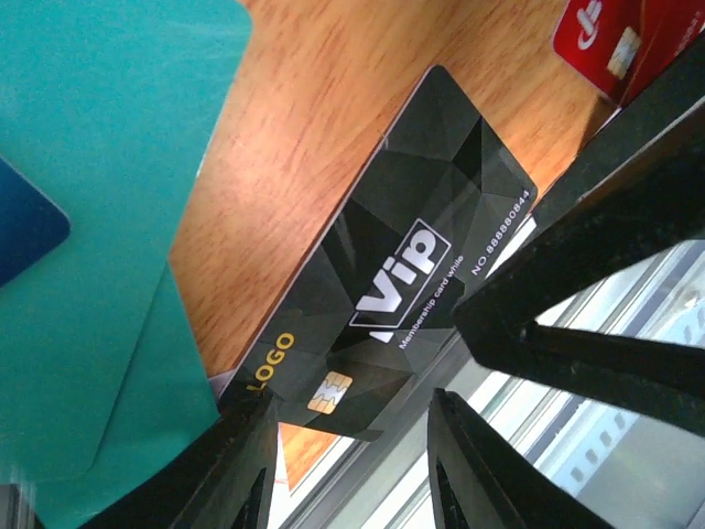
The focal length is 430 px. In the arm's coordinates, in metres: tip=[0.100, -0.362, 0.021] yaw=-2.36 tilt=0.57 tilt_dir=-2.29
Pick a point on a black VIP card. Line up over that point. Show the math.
Black VIP card: at (442, 197)
Going straight down, the gripper lands at: (326, 384)
Offset right in the picture ≈ 0.032 m
Offset up in the picture ≈ 0.042 m
Picture right, in the arm's axes = (cos(yaw), sin(yaw)) = (cos(-2.36), sin(-2.36)) = (-0.710, -0.704)
Picture up, in the arm's axes = (-sin(yaw), cos(yaw)) = (0.704, -0.710)
Move = offset right × picture right + offset up × picture up = 0.032 × (-0.710, -0.704) + 0.042 × (0.704, -0.710) = (0.007, -0.052) m
New position = tip + move = (0.100, -0.362) + (0.007, -0.052) = (0.107, -0.414) m
Distance to move = √(0.007² + (-0.052)²) = 0.052 m
Lined up already (within 0.02 m)? 0.052 ≥ 0.02, so no
